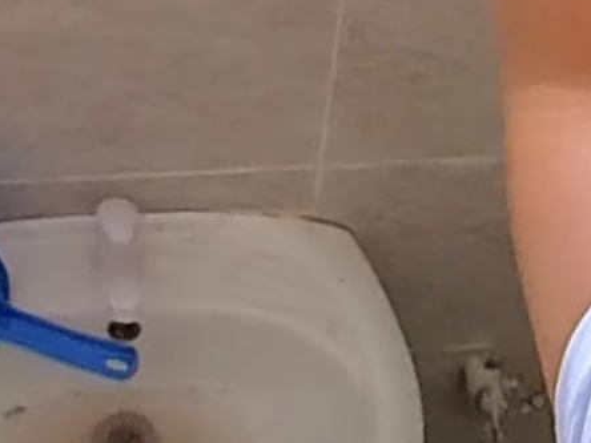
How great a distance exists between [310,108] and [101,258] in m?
0.222

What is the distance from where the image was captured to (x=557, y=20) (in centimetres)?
34.9

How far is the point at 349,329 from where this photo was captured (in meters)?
0.871

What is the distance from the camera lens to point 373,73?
83.4 centimetres

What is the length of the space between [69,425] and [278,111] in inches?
13.22

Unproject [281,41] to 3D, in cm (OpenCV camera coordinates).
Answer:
(-1.1, -13.7, 78.8)

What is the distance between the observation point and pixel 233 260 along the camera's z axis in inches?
36.08

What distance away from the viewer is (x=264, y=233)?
0.924 meters

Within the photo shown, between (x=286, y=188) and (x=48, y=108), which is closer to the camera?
(x=48, y=108)

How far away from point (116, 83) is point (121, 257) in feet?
0.555

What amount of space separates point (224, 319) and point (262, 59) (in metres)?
0.244

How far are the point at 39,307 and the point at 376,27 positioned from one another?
0.370 meters

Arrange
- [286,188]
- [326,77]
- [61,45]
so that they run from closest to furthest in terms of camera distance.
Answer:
1. [61,45]
2. [326,77]
3. [286,188]

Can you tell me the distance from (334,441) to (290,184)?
22.7cm

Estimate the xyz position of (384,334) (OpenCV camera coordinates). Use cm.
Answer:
(7.4, 9.5, 88.0)

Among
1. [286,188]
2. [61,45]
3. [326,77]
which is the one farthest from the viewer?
[286,188]

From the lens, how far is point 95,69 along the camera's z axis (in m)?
0.777

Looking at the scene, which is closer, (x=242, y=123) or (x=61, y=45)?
(x=61, y=45)

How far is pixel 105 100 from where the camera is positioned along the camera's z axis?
809 millimetres

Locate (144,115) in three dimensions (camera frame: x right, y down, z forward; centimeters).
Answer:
(-12.2, -8.6, 82.9)

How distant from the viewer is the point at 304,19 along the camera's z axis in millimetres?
774

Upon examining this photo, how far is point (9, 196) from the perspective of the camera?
0.843 metres
